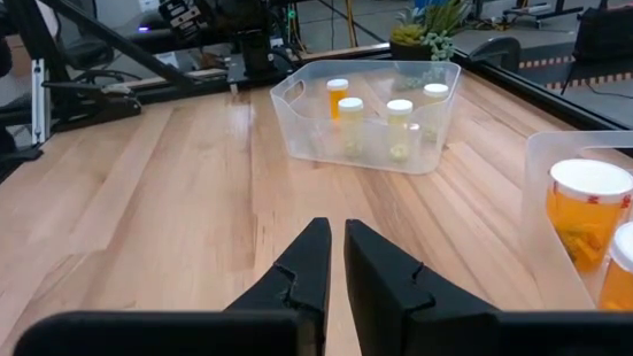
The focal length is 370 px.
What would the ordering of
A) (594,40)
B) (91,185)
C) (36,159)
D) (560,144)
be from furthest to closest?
(594,40) > (36,159) > (91,185) > (560,144)

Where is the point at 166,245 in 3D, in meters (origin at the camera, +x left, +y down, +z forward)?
(0.143, 0.063, 0.348)

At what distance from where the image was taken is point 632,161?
0.392 metres

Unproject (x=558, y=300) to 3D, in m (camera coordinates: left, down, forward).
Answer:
(-0.162, 0.082, 0.255)

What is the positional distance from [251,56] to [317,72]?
0.203m

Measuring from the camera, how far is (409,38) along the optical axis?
25.73 inches

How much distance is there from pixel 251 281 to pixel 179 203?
153mm

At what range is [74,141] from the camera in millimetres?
585

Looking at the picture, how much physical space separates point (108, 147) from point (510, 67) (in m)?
0.697

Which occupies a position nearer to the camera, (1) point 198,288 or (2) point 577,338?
(2) point 577,338

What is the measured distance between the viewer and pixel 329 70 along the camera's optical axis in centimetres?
54.5

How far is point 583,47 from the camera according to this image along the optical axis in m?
3.286

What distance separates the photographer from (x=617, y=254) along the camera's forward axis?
0.200 meters

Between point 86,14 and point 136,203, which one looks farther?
point 86,14

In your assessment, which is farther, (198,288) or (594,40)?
(594,40)

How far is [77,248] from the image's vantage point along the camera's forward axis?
1.161ft

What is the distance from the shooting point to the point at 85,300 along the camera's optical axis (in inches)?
11.68

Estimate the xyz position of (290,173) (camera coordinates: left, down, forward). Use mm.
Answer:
(31, -5, 437)

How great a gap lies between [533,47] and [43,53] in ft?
14.063

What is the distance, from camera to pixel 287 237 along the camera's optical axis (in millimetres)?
342

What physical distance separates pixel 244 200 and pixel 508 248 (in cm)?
25.3

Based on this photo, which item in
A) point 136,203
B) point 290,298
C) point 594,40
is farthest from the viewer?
point 594,40

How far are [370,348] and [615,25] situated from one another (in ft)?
13.859
